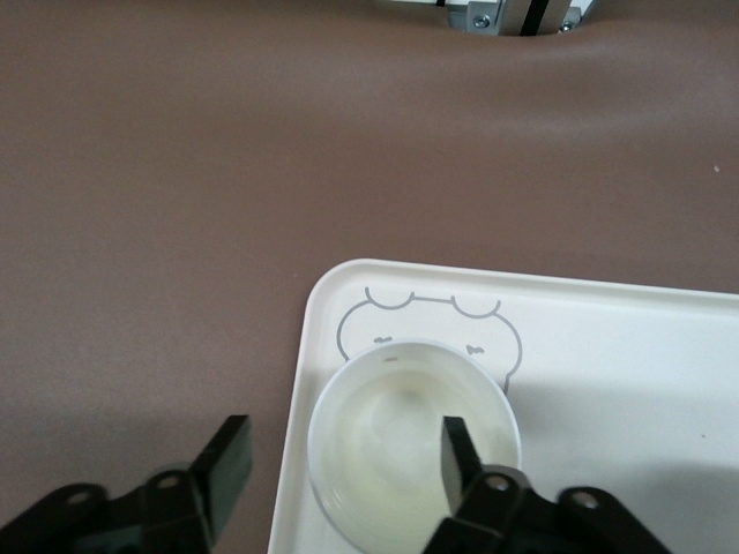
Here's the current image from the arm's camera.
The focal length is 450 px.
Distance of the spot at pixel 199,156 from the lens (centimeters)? Roughly 29.5 cm from the viewpoint.
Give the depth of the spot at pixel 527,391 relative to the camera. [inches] Estimated at 9.4 in.
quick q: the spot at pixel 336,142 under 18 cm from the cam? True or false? False
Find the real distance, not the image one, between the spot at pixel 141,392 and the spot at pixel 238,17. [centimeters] 27.3 cm
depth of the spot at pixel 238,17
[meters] I'd estimate 0.331 m.
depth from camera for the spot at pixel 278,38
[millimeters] Approximately 323 mm.
